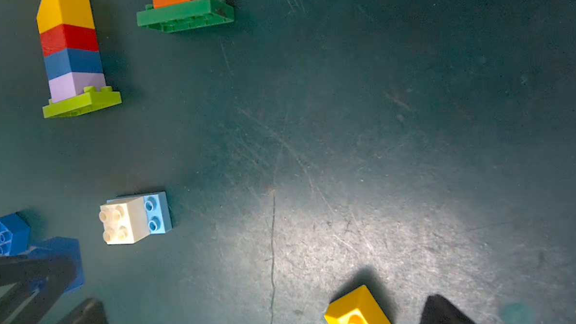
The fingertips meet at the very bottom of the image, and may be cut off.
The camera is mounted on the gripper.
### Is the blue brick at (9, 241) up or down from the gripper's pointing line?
Down

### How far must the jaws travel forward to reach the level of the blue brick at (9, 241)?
Around 21.1 centimeters

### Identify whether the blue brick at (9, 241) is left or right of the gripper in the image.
Left

